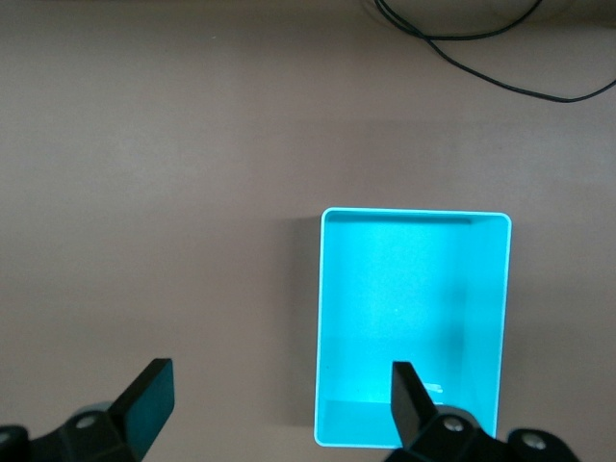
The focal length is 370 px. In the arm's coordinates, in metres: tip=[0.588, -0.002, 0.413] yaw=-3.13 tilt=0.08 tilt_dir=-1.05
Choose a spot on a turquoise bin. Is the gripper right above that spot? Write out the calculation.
Turquoise bin: at (414, 283)
Where the gripper would land: (311, 258)
Gap right in the picture ≈ 0.160 m
Gap up in the picture ≈ -0.040 m
Picture right, in the arm's axes = (cos(yaw), sin(yaw)) = (cos(-3.13), sin(-3.13)) = (-1.000, -0.012)
Picture up, in the arm's axes = (-sin(yaw), cos(yaw)) = (0.012, -1.000)
Move = gap right × picture right + gap up × picture up = 0.160 × (-1.000, -0.012) + (-0.040) × (0.012, -1.000) = (-0.160, 0.038) m
New position = tip + move = (0.588, -0.002) + (-0.160, 0.038) = (0.428, 0.036) m
Distance to move = √((-0.160)² + 0.038²) = 0.164 m
Lined up (within 0.02 m)? 0.164 ≥ 0.02, so no
